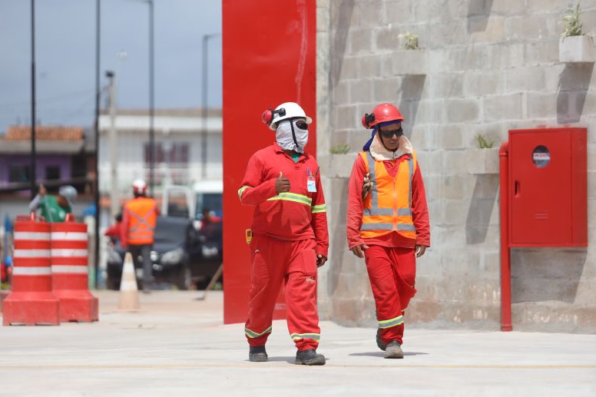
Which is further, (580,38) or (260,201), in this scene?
(580,38)

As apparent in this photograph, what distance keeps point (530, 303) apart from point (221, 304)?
827cm

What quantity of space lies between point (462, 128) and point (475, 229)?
103 cm

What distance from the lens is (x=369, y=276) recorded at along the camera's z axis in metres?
10.2

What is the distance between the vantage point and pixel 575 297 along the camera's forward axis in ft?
41.3

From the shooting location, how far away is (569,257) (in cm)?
1263

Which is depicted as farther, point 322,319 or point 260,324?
point 322,319

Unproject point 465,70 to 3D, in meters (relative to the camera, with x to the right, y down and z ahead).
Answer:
(1.70, -1.30, 13.22)

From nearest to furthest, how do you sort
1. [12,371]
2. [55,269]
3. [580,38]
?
[12,371] < [580,38] < [55,269]

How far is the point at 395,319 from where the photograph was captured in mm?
10037

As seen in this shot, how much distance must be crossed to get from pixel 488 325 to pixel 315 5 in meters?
3.98

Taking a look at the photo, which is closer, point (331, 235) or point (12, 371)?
point (12, 371)

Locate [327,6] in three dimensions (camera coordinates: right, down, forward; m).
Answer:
(0.32, -2.10, 14.26)

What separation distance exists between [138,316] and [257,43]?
4713 mm

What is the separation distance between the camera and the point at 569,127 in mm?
12595

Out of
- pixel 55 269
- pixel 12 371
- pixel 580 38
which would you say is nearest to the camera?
pixel 12 371

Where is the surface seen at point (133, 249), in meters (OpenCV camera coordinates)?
(-2.85, 0.88, 22.61)

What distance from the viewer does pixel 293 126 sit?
9806 mm

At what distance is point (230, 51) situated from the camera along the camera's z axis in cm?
1427

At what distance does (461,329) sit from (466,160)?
1716 mm

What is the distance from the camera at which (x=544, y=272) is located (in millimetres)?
12796

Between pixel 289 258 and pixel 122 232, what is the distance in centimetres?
1298

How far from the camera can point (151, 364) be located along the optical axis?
951 cm
